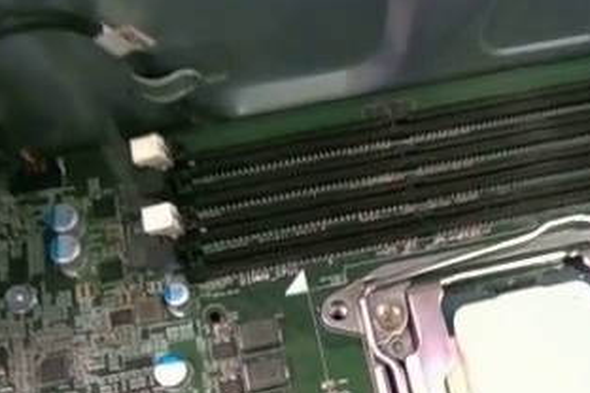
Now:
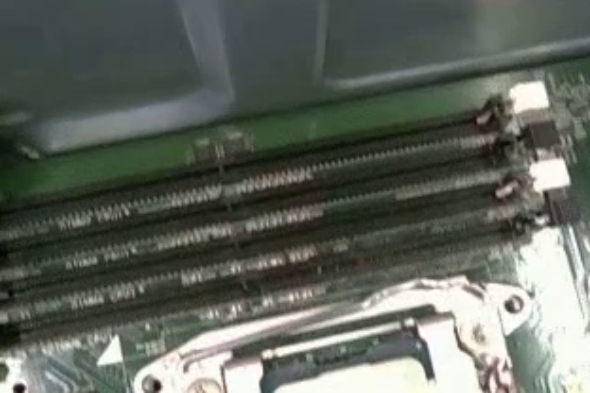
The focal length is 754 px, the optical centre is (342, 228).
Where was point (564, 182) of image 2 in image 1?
out of view
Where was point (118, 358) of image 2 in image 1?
[304, 289]
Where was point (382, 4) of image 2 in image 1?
out of view
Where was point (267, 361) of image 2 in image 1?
[446, 286]
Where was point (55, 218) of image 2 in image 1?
[248, 165]
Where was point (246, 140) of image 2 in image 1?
[411, 103]
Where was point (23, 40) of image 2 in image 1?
out of view
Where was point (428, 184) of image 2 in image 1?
[577, 137]
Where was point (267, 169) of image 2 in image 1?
[432, 125]
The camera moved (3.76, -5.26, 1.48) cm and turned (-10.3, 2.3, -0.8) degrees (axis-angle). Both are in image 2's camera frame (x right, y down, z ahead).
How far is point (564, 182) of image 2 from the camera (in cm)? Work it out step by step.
In image 1: out of view, so can't triangulate
Estimated depth ≈ 18.4 cm
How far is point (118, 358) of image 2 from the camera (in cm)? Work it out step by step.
In image 1: (304, 289)
Lens distortion: small
Corrected for the turn = (304, 289) rotated by (10.3, -2.3, 0.8) degrees = (274, 152)
Parallax in y = 152 - 358 = -206 px
Pixels from centre = 152 - 228 = -76 px
Depth = (focal length * move down - pixels from centre * move ahead) / parallax = (754 * (-5.26) - (-76) * 1.48) / (-206) = (-3966.04 - (-112.48)) / (-206) = -3853.56 / (-206) = 18.7 cm
